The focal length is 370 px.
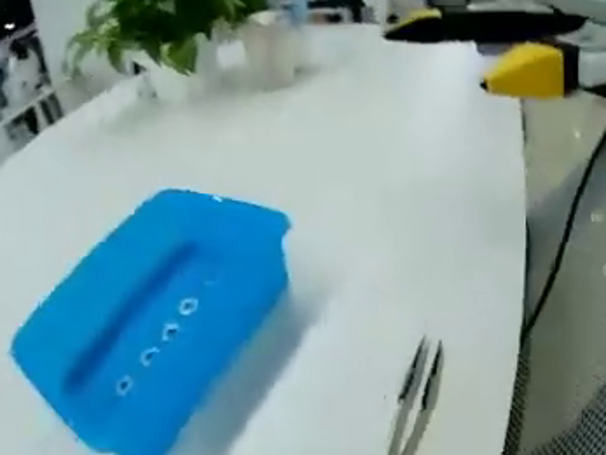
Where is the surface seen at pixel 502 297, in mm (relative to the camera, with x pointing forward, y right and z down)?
(223, 136, 42)

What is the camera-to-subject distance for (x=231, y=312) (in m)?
0.20

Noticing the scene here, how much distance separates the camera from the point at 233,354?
8.14 inches

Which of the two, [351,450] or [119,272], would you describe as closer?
[351,450]

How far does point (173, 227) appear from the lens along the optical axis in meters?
0.28

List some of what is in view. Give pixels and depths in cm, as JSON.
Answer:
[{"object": "white table", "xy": [348, 142], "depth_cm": 42.0}]

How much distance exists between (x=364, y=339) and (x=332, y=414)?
2.05 inches

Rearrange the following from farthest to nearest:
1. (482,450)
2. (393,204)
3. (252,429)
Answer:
(393,204) > (252,429) > (482,450)

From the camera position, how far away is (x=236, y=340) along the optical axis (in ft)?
0.67

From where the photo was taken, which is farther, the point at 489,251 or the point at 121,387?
the point at 489,251

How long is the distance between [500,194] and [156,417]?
338mm

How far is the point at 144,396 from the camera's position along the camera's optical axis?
0.14m

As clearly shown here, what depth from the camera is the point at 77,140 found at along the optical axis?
642 millimetres

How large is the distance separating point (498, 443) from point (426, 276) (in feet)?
0.41

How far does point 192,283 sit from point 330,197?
0.14m

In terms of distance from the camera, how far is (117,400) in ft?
0.62

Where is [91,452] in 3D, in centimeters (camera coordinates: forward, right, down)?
(16.6, -13.5, 12.2)

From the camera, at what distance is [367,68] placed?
70.6cm
